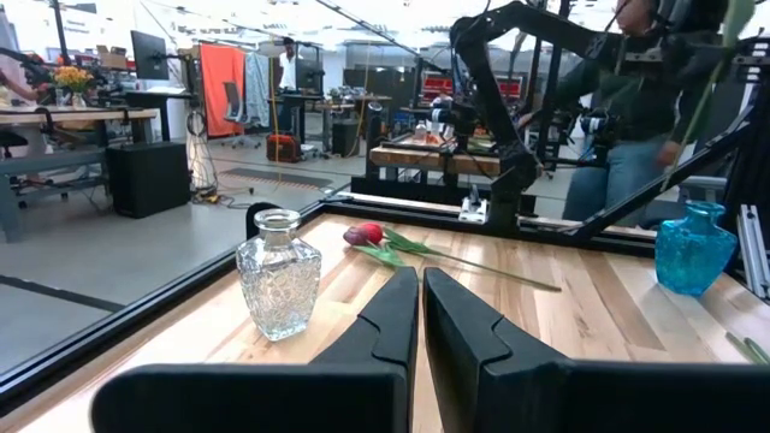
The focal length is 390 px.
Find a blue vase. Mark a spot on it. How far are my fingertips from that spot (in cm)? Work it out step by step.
Where the fingertips would meet: pixel (423, 287), depth ≈ 11.0 cm
Blue vase: pixel (693, 244), depth ≈ 52.0 cm
Ahead = object depth - fingertip depth = 52.0 - 11.0 = 41.0 cm
Right of the fingertips ≈ 40.3 cm
Down from the fingertips ≈ 1.5 cm
Straight-line distance = √(ahead² + right² + down²) = √(41.0² + 40.3² + 1.5²) = 57.5 cm
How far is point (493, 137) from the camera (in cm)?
71.9
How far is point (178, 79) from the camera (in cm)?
383.6
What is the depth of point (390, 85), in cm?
465.0
